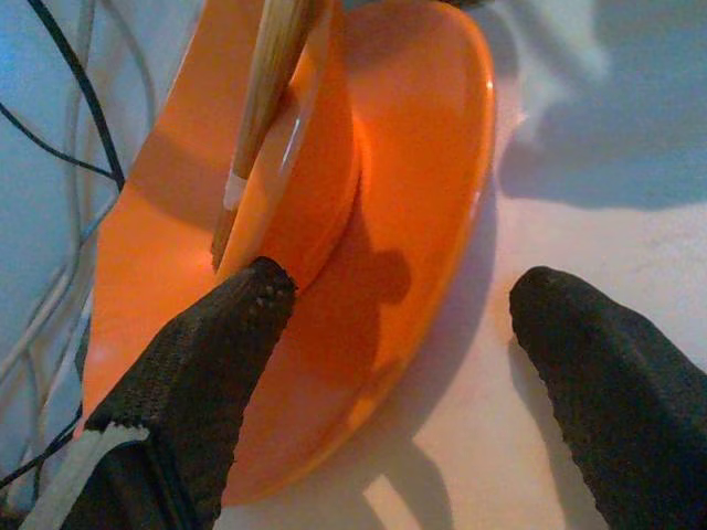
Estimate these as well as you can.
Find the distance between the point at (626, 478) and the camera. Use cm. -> It's about 6.6 centimetres away.
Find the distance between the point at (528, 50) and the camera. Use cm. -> It's about 12.9 centimetres away.
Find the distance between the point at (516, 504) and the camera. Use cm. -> It's about 9.3 centimetres away.
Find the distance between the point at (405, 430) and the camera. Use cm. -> It's about 11.4 centimetres away.
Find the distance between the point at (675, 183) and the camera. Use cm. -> It's about 9.3 centimetres away.
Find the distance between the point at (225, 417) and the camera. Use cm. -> It's about 7.4 centimetres away.
